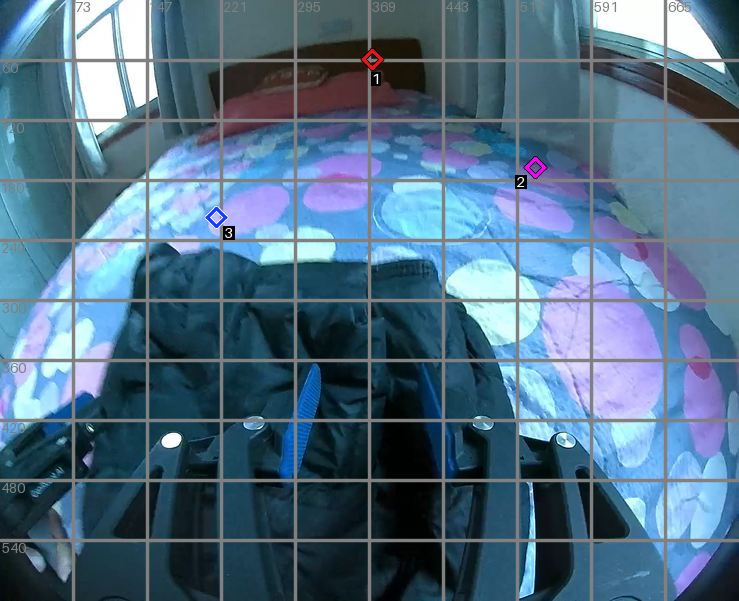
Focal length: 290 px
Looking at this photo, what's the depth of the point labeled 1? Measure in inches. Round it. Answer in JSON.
{"value_in": 46}
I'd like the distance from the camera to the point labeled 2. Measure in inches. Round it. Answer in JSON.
{"value_in": 19}
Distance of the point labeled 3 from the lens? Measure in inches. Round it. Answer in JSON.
{"value_in": 17}
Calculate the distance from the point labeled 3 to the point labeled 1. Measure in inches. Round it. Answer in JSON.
{"value_in": 56}
